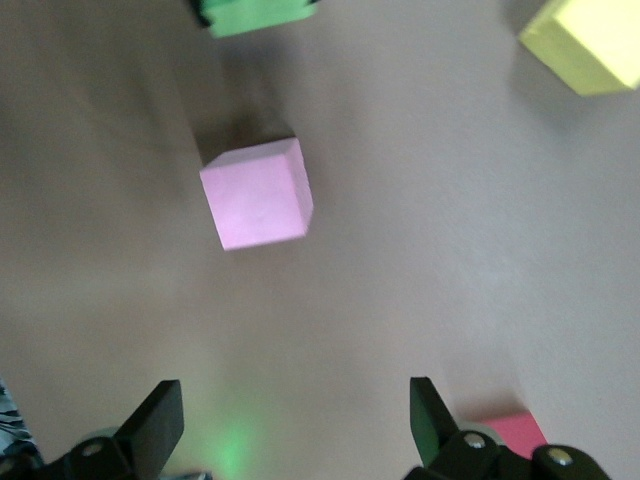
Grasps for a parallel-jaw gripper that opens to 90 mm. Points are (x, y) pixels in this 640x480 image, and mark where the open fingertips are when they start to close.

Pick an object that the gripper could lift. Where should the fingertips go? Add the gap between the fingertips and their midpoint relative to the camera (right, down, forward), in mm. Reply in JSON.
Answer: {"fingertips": [[245, 145], [284, 244]], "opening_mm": 82, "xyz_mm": [-44, -35, 301]}

